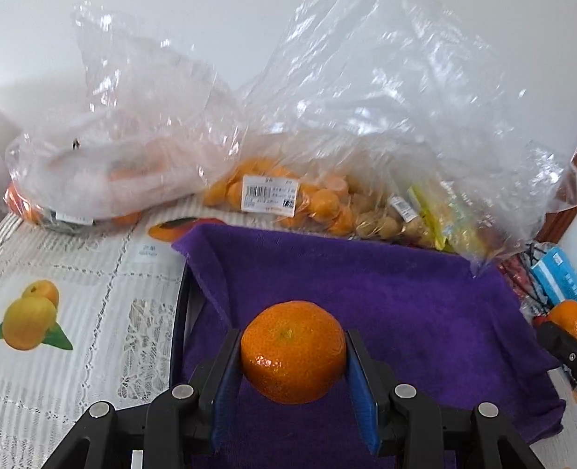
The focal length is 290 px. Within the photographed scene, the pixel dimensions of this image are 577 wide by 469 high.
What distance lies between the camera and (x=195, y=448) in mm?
57

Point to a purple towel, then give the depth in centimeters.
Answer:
(415, 313), 23.7 centimeters

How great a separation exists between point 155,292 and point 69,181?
11.7 cm

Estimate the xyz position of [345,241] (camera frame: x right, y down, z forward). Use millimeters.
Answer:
(49, 5, 241)

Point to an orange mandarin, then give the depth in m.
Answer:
[293,351], 0.093 m

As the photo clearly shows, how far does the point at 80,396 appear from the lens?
0.119 meters

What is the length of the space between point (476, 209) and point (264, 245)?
0.193 metres

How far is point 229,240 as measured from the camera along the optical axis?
0.214 meters

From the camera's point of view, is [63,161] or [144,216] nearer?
[63,161]

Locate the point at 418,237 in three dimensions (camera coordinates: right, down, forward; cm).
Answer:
(15.1, 0.1, 31.0)

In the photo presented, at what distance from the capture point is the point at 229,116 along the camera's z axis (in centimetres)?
16.2

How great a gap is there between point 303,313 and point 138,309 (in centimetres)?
13.6

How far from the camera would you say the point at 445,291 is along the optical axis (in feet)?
0.885

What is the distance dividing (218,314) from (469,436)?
15.8 cm

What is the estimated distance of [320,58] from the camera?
15.2 centimetres

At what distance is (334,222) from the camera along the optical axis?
0.965 ft

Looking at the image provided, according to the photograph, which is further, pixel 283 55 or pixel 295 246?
pixel 295 246

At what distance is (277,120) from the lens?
0.156 meters
